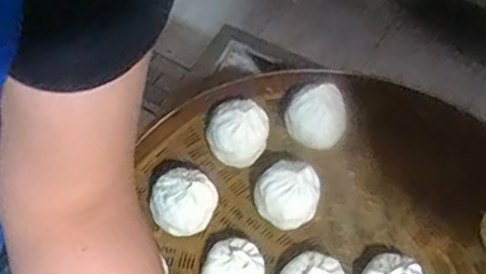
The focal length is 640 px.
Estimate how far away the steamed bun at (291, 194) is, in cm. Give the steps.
Edge pixels: (286, 159), (286, 230)
Real size ≈ 7.1 cm
Size in the image = 230 - 159 = 71 px
Depth = focal length × real size / size in the image = 640 × 7.1 / 71 = 64.0 cm
